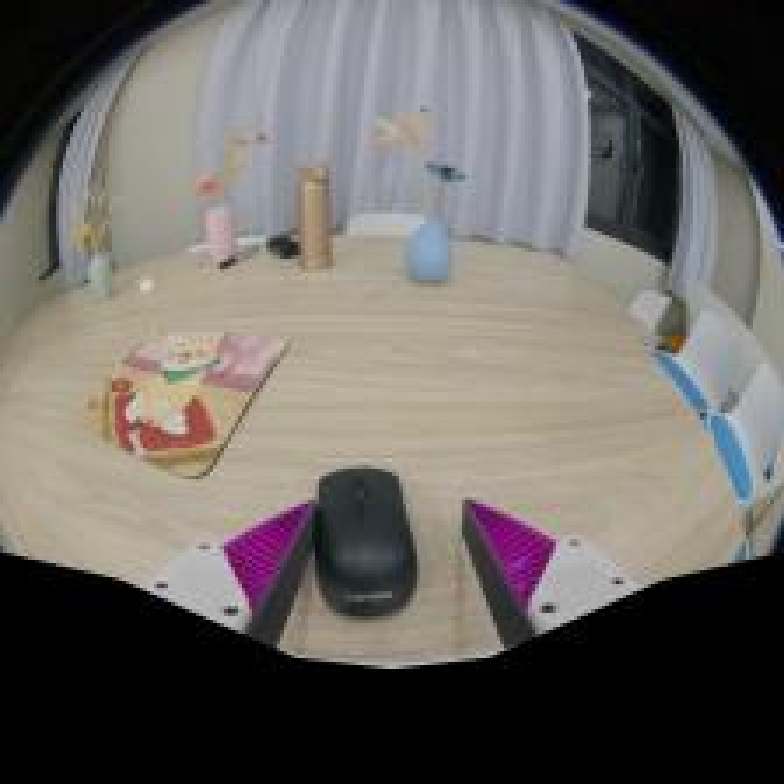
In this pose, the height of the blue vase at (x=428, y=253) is 0.110 meters.
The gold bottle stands 0.198 meters high.
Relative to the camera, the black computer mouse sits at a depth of 0.131 meters.
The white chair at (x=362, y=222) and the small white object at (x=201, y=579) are 1.229 meters apart.
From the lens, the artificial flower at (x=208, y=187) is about 0.448 meters away.
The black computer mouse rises 0.056 meters from the table.
